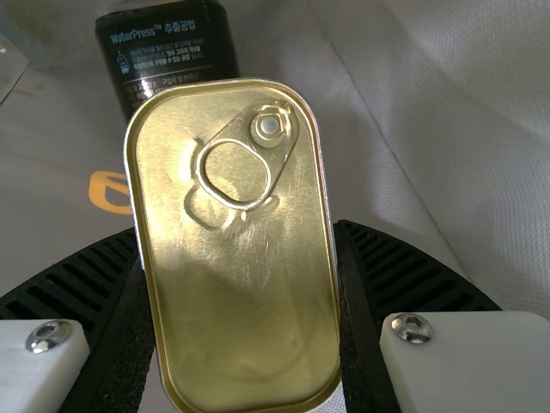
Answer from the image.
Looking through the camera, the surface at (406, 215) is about 0.215 m away.
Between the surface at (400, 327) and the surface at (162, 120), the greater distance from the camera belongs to the surface at (162, 120).
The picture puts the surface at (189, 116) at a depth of 0.091 m.
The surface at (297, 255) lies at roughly 0.095 m from the camera.
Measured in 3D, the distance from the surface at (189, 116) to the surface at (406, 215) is 0.167 m.
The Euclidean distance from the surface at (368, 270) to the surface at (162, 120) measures 0.068 m.
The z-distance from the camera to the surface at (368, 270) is 0.090 m.
